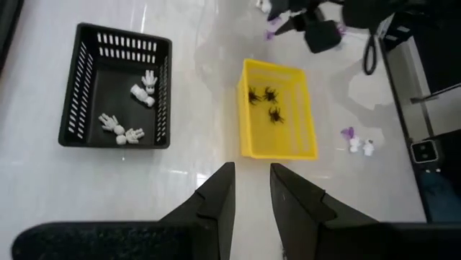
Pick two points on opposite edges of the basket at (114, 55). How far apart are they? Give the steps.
Real size ≈ 15.0 cm
Opposite edges: (113, 146), (117, 29)
Apparent size = √((117 − 113)² + (146 − 29)²) = 117 px
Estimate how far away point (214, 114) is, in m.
0.371
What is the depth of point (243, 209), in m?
0.342
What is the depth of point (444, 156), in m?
0.463
